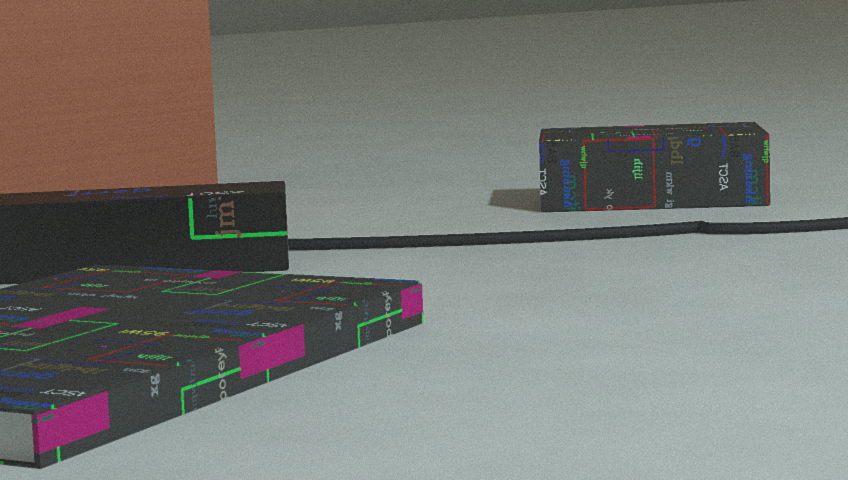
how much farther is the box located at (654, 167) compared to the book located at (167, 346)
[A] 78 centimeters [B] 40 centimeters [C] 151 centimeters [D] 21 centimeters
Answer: B
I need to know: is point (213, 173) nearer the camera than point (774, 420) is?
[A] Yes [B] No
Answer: B
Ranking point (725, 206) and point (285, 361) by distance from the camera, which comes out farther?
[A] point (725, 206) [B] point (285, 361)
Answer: A
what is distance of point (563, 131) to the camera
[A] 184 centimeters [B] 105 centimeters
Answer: B
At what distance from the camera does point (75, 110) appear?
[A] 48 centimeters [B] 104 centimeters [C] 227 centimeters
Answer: B
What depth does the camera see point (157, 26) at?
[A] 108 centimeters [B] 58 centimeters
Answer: A
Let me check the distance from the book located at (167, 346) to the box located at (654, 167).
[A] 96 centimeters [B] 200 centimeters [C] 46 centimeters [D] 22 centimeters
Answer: C
